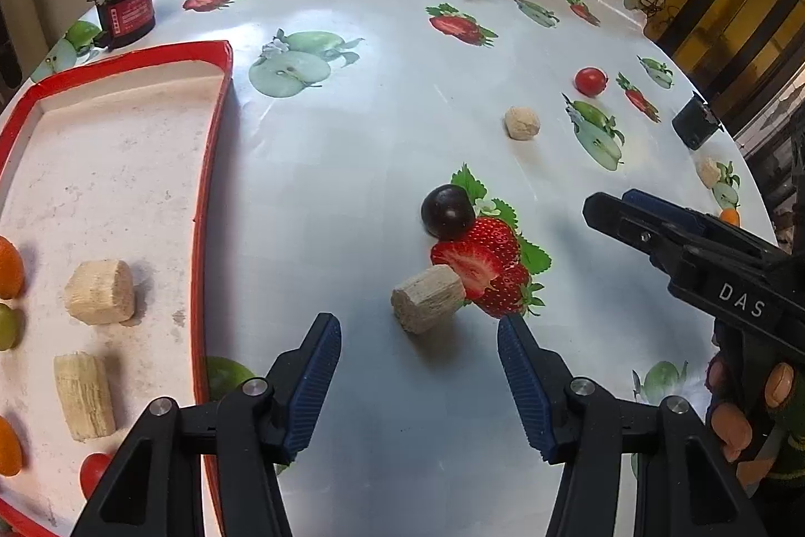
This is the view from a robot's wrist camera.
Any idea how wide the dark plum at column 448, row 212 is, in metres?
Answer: approx. 0.026 m
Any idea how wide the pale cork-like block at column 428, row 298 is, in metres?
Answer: approx. 0.034 m
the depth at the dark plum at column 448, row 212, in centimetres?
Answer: approx. 16.7 cm
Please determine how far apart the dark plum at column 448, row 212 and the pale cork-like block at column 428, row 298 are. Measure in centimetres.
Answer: approx. 4.7 cm
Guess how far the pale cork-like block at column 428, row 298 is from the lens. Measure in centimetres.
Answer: approx. 14.1 cm
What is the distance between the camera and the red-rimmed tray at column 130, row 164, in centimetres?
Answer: approx. 14.7 cm
